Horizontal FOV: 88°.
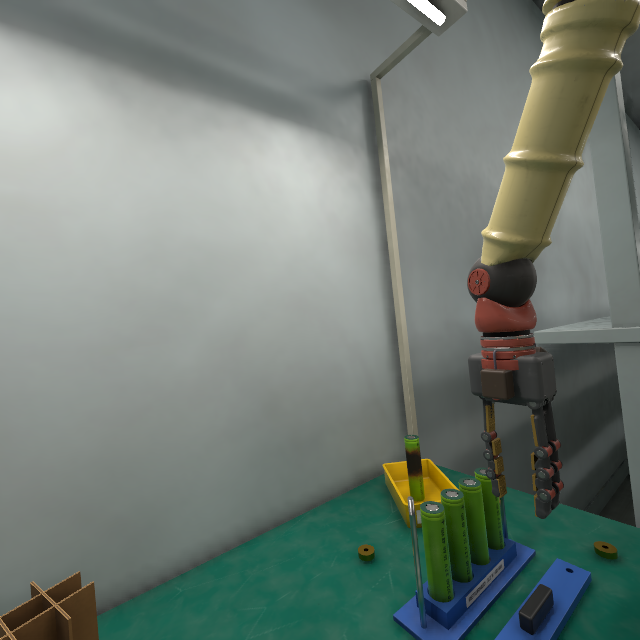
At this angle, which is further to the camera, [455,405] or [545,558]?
[455,405]

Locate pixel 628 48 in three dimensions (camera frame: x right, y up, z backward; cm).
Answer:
(222.3, 195.7, -239.3)

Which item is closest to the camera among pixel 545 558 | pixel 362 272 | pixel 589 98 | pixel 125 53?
pixel 589 98

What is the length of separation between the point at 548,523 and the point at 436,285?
72.9cm

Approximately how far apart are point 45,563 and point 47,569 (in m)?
0.010

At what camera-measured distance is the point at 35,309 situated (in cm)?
52.1

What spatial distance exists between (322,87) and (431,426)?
1062mm

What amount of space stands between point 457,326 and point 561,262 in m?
1.156

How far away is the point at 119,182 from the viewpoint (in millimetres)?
603

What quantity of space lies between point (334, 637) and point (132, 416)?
45.7 centimetres

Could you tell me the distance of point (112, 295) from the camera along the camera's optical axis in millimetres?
583

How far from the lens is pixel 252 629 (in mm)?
473

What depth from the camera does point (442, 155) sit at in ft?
4.082

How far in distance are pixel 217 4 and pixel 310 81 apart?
0.260 m

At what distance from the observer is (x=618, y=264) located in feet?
2.131

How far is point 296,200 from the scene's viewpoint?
32.78 inches

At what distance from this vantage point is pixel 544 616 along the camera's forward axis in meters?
0.431

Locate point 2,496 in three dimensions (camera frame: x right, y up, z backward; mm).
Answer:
(-462, -257, -483)

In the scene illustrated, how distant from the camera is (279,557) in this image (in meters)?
0.619

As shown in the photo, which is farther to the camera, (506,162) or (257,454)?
(257,454)

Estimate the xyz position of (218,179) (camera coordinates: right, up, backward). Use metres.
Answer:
(-0.219, 0.303, -0.716)

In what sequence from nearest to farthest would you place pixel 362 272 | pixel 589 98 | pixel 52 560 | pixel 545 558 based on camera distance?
pixel 589 98, pixel 52 560, pixel 545 558, pixel 362 272

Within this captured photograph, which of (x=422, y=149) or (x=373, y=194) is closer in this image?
(x=373, y=194)
